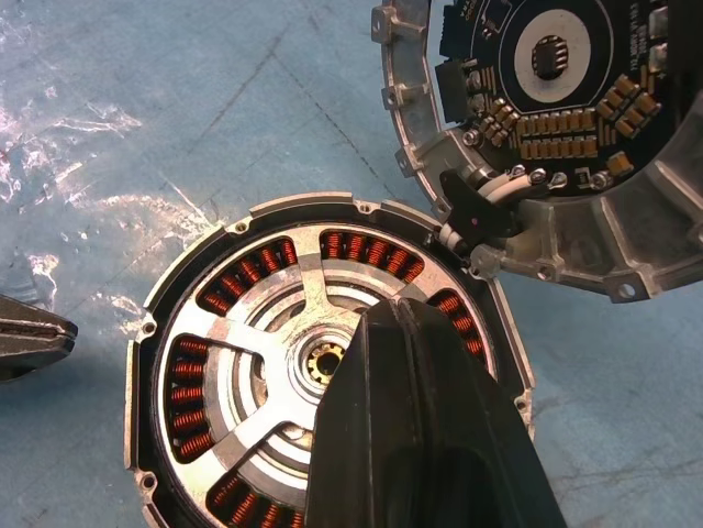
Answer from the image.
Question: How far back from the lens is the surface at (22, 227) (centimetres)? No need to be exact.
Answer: 16 centimeters

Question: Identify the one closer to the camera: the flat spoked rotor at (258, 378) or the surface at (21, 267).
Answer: the flat spoked rotor at (258, 378)

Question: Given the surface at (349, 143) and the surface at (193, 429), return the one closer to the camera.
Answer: the surface at (193, 429)

